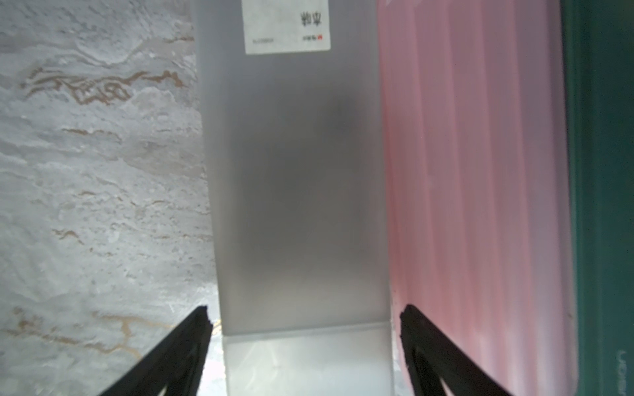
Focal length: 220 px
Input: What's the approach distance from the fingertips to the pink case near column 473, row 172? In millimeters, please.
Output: 42 mm in the pointing direction.
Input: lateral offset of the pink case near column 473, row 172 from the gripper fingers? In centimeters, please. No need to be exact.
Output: Probably 8 cm right.
